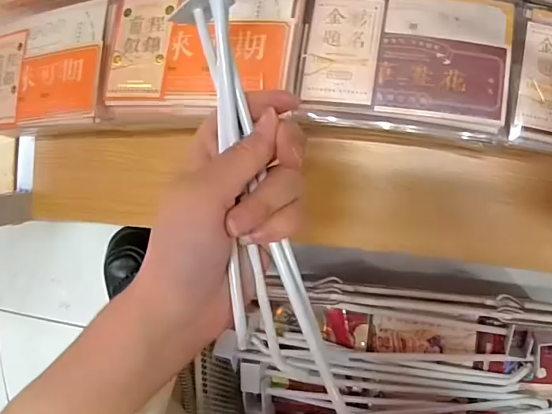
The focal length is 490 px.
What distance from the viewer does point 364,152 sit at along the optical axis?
41.7cm

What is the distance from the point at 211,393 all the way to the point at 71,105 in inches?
10.67

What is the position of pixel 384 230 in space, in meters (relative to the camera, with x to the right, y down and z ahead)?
(0.094, 0.020, 0.413)

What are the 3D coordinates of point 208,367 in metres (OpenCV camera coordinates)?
(-0.063, 0.135, 0.406)

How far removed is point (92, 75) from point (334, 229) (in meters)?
0.247

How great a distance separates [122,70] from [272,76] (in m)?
0.120

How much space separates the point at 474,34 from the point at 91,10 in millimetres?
291

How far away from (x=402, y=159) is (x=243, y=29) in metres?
0.176

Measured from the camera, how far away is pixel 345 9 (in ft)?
1.060

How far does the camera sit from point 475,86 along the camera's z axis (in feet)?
0.994

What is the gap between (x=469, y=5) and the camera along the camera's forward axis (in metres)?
0.300

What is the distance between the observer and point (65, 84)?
14.25 inches

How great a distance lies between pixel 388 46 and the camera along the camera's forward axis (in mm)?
317

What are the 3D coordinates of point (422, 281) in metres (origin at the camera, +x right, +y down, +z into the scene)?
(0.158, 0.080, 0.507)

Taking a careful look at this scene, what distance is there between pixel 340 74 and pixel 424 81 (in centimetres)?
5.6

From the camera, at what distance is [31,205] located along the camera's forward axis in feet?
1.608

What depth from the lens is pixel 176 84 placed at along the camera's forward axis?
0.342 m

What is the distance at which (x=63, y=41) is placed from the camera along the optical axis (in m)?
0.360
